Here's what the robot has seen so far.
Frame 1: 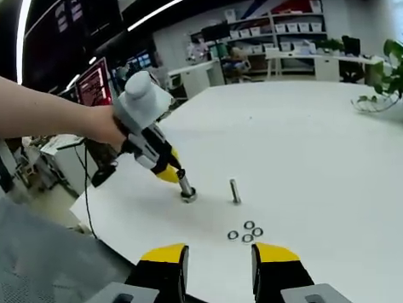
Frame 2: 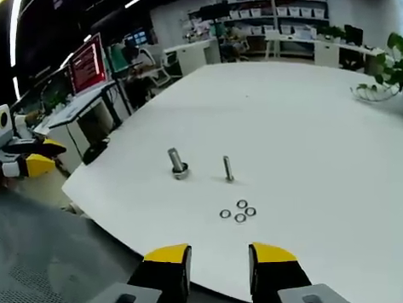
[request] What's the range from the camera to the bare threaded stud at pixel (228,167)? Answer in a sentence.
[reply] From the lens, the bare threaded stud at pixel (228,167) is about 0.318 m away.
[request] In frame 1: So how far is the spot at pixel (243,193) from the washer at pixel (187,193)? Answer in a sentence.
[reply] A straight line from the spot at pixel (243,193) to the washer at pixel (187,193) would be 0.120 m long.
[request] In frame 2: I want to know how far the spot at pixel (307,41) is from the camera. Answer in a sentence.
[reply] The camera is separated from the spot at pixel (307,41) by 2.080 m.
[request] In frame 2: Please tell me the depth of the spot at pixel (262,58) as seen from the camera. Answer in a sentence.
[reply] From where the picture was taken, the spot at pixel (262,58) is about 3.918 m away.
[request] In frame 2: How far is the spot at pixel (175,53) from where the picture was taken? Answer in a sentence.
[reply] The spot at pixel (175,53) appears at a camera distance of 3.356 m.
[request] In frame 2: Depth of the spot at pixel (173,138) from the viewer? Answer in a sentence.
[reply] The photo places the spot at pixel (173,138) at a depth of 0.516 m.
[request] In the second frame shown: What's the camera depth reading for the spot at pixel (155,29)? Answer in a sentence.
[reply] The photo places the spot at pixel (155,29) at a depth of 5.103 m.
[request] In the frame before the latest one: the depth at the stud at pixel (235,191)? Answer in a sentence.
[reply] The photo places the stud at pixel (235,191) at a depth of 0.325 m.
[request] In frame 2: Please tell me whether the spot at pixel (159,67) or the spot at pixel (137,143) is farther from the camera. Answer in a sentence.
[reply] Depth comparison of the spot at pixel (159,67) and the spot at pixel (137,143): the farther is the spot at pixel (159,67).
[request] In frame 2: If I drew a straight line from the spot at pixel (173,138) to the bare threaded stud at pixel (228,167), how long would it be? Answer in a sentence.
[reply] The estimated distance from the bare threaded stud at pixel (228,167) to the spot at pixel (173,138) is 0.245 m.
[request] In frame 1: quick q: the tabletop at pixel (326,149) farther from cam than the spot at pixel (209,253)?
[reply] Yep
